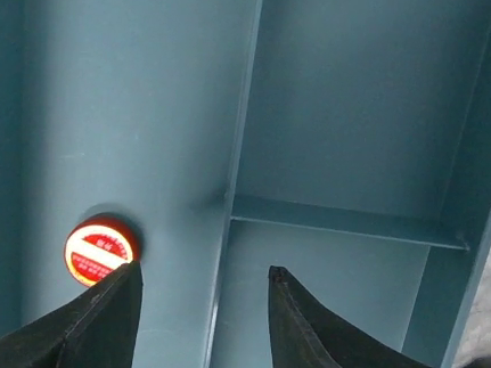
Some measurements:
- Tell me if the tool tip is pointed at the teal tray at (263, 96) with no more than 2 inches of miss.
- Yes
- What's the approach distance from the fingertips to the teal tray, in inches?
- 2.0 inches forward.
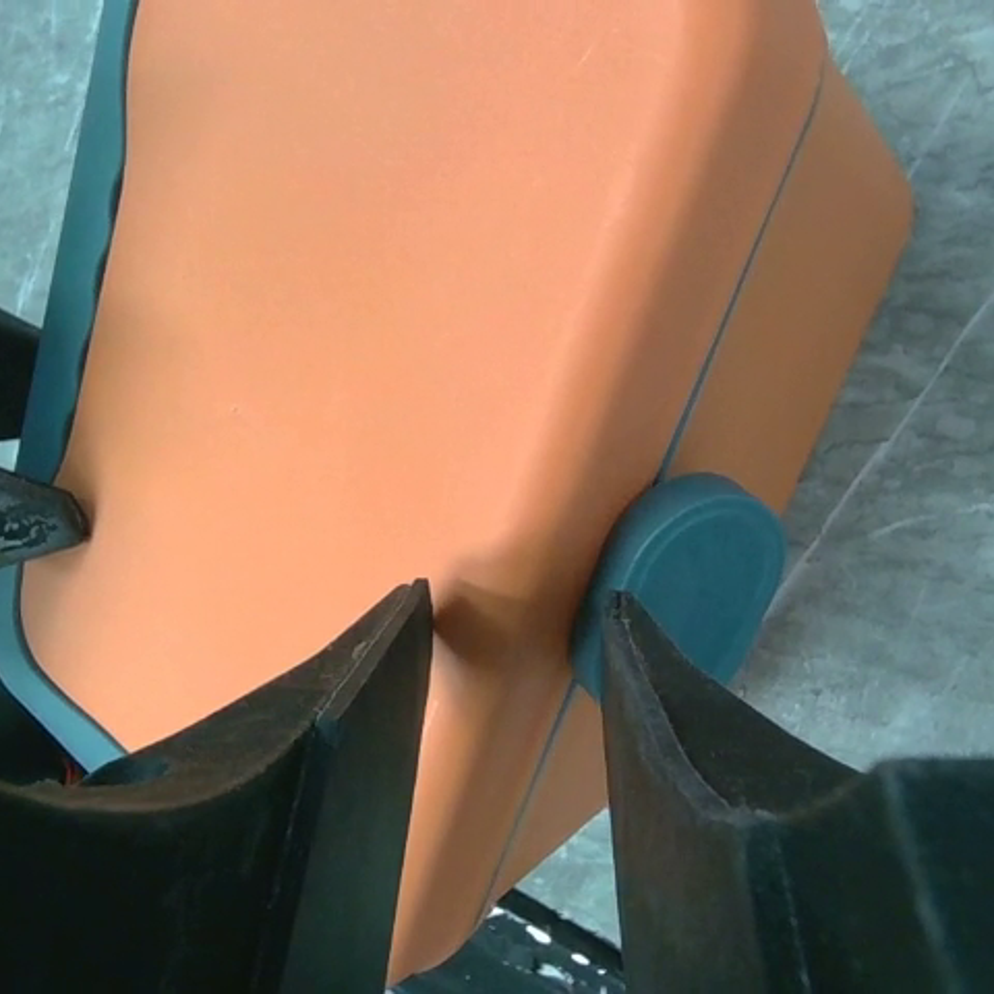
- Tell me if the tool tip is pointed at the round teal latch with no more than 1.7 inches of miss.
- Yes
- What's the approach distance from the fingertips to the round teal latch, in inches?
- 0.5 inches forward.
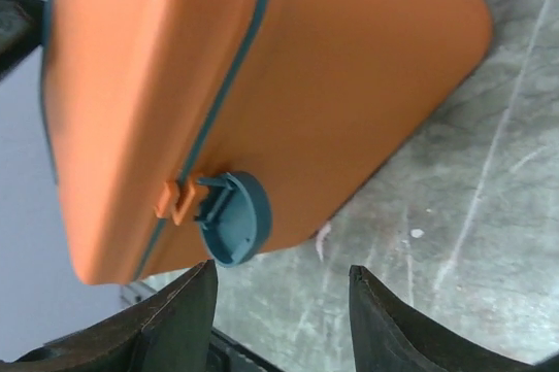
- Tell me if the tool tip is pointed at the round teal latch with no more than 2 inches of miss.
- Yes
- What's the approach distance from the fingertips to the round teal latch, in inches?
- 1.8 inches forward.
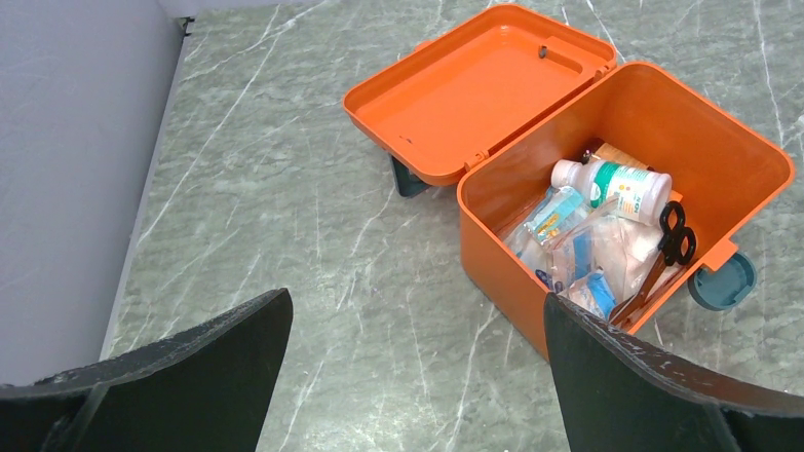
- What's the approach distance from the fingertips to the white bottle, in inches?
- 8.4 inches forward.
